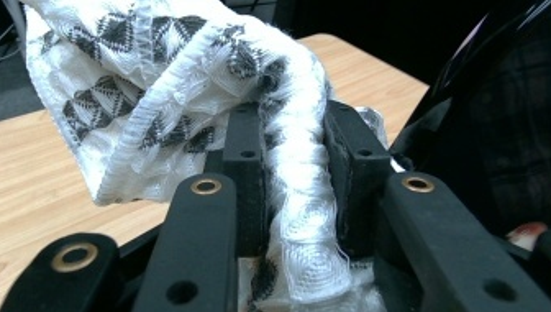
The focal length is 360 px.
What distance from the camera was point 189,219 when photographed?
0.064 metres

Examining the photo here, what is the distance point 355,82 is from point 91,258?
498mm

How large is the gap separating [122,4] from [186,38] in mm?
20

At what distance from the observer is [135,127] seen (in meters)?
0.099

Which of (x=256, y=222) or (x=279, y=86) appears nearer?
(x=256, y=222)

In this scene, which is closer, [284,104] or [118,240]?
[284,104]

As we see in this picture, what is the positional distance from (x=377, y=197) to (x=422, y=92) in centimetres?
49.0

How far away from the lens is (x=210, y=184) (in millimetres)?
75

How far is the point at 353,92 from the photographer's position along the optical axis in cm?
49.8

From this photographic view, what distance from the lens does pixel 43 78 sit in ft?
0.339

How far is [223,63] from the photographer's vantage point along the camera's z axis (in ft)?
0.320

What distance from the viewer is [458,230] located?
0.206ft

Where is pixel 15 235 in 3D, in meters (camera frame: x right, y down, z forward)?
(-0.204, 0.062, 0.273)

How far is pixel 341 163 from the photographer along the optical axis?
0.086 m

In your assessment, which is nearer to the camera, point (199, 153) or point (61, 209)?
point (199, 153)

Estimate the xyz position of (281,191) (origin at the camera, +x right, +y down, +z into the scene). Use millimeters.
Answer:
(1, 9, 89)

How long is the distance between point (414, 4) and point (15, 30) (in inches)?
70.14
